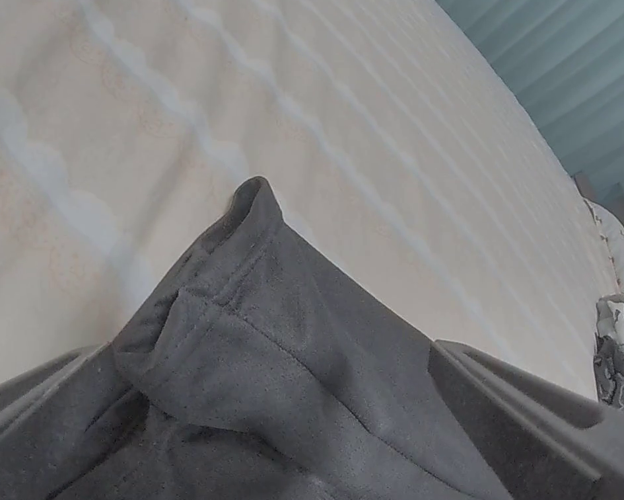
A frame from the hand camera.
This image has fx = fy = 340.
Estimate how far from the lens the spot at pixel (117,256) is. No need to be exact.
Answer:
approximately 5 in
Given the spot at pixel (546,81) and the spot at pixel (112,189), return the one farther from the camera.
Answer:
the spot at pixel (546,81)
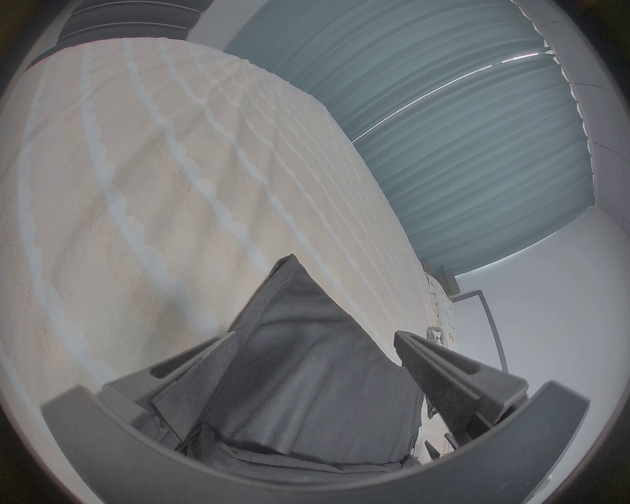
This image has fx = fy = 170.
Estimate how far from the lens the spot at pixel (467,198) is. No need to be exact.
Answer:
approximately 44 in
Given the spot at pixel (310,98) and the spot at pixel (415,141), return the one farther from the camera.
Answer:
the spot at pixel (415,141)
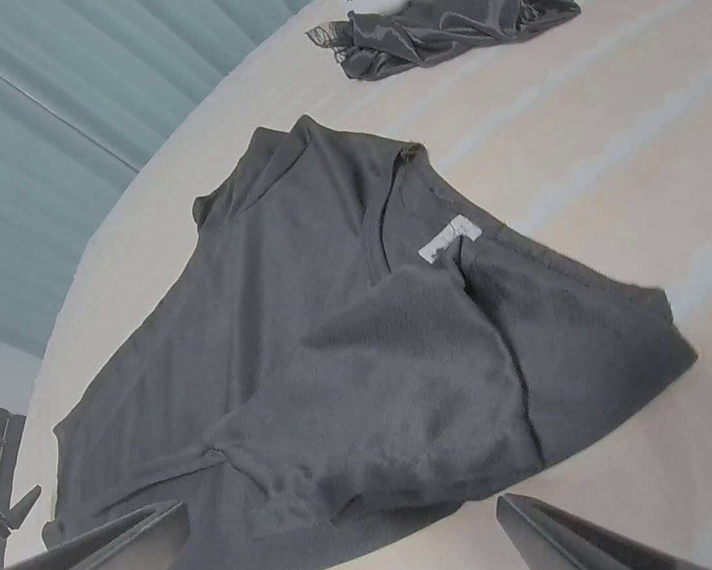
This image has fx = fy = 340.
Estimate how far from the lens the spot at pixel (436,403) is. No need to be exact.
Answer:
approximately 5 in
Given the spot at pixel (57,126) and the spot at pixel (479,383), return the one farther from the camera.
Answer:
the spot at pixel (57,126)
